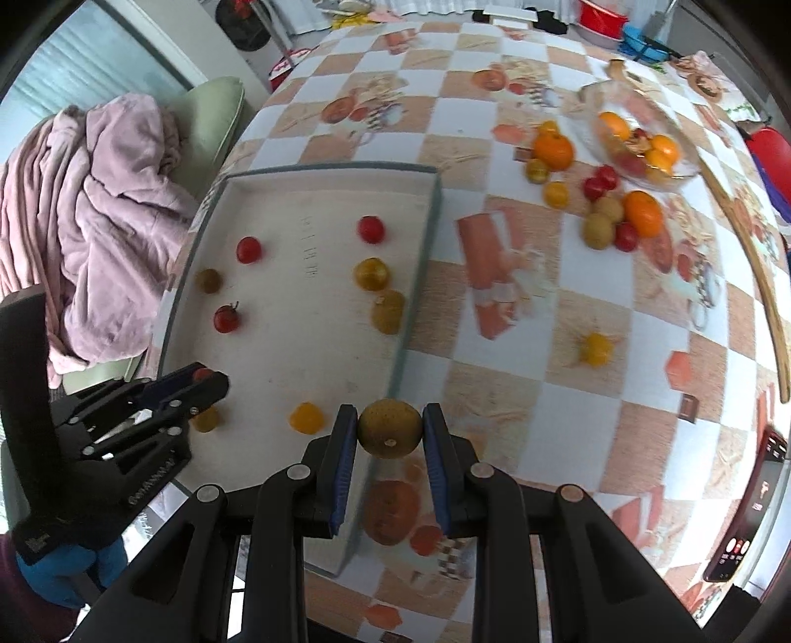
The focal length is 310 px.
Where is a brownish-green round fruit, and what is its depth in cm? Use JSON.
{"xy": [388, 427], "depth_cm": 10.9}
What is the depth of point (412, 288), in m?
0.18
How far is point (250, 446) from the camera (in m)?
0.22
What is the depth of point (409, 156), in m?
0.24
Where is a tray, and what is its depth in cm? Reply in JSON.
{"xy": [306, 342], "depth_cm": 22.0}
